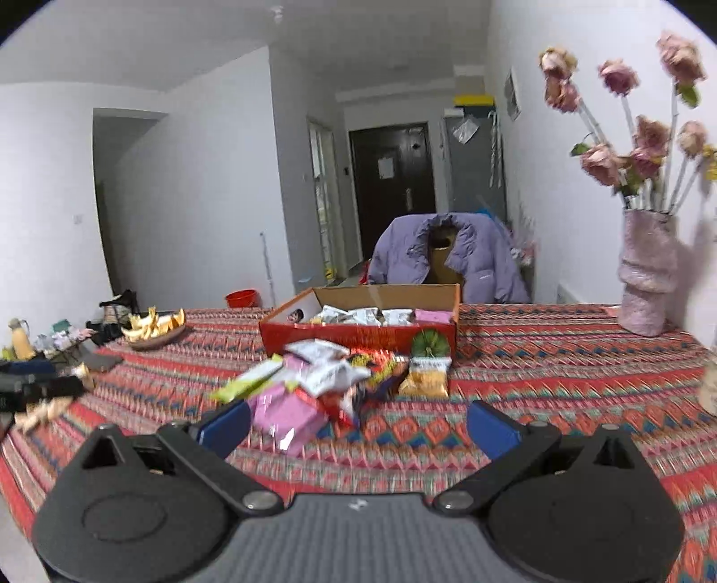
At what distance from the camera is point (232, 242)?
3037 mm

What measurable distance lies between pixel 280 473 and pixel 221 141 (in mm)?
3291

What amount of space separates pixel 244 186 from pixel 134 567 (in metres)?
3.235

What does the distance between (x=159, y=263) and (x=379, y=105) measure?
3.663 meters

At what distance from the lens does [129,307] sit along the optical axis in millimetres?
2076

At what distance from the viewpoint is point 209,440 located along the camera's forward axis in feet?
0.301

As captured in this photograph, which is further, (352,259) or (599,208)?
(352,259)

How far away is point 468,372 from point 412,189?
455.2cm

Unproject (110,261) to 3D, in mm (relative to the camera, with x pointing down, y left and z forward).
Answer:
(-876, 3450, 3607)

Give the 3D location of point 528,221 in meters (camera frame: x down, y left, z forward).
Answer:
(-0.687, -1.122, 1.954)

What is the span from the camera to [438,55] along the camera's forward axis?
8.920 feet

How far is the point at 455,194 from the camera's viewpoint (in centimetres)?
279.4

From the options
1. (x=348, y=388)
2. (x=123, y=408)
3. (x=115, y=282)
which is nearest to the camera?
(x=348, y=388)

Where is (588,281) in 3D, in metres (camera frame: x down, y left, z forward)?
(-0.160, -0.853, 1.030)

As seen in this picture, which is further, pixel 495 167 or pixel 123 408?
pixel 495 167

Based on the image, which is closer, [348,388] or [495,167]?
[348,388]

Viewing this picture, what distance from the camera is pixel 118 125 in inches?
107.15

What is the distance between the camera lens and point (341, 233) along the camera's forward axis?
4322mm

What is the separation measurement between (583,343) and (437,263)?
2.841ft

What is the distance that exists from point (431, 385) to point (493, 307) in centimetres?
35.9

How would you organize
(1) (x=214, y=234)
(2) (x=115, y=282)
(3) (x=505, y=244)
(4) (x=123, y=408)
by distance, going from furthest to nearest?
(2) (x=115, y=282)
(1) (x=214, y=234)
(3) (x=505, y=244)
(4) (x=123, y=408)

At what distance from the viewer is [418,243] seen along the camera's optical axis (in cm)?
128.4

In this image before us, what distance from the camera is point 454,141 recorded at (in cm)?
260.5
